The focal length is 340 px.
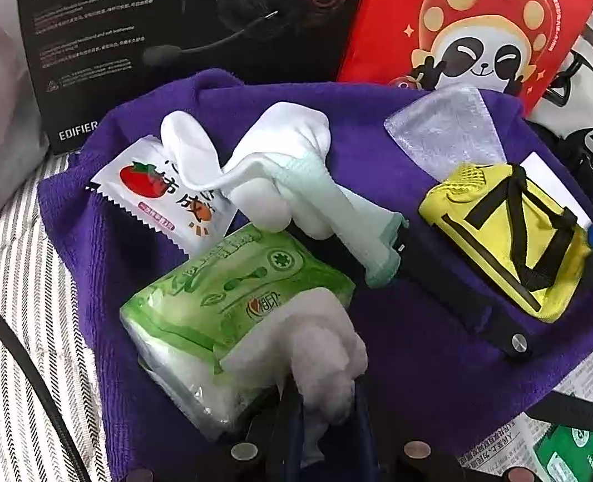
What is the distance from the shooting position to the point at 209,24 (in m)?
0.171

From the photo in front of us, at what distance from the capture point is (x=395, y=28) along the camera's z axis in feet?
0.655

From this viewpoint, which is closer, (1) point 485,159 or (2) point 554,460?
(2) point 554,460

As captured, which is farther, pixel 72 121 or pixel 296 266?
pixel 72 121

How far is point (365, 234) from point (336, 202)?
0.017 meters

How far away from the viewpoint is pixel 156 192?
138 mm

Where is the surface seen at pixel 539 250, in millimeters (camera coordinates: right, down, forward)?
(137, 0, 160)

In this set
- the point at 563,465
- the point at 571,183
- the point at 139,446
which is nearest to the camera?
the point at 139,446

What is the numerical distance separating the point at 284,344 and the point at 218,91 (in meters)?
0.157

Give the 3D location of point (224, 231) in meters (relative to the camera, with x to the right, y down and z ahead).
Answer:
(-0.034, -0.005, 0.161)

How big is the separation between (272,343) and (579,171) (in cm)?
37.1

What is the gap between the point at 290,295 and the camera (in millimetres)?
117

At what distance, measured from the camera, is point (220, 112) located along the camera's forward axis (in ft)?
0.615

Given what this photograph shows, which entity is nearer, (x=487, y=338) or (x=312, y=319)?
(x=312, y=319)

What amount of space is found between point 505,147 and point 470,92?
0.069 m

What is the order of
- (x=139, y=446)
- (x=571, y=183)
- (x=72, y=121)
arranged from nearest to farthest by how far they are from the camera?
(x=139, y=446), (x=72, y=121), (x=571, y=183)

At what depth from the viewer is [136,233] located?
0.132 m

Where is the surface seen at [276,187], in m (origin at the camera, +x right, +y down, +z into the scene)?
(-0.008, -0.021, 0.133)

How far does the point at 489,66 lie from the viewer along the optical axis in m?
0.233

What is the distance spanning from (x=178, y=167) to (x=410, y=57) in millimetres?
183

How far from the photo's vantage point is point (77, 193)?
0.120 meters

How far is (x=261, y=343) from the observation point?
9.7 centimetres

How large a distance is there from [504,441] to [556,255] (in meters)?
0.108
